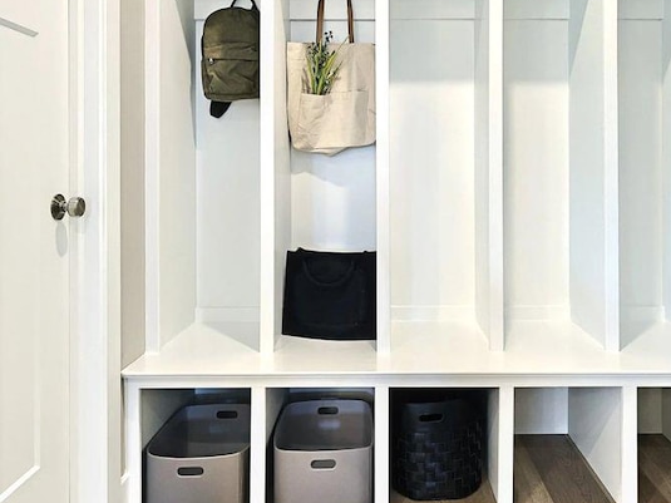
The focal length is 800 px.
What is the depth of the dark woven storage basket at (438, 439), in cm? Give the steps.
Opposite edges: (438, 390), (438, 502)
Real span ~ 34.9 cm
Span in the image = 502 - 390 = 112 px
Distance = focal length * real span / span in the image = 800 * 34.9 / 112 = 249.3 cm
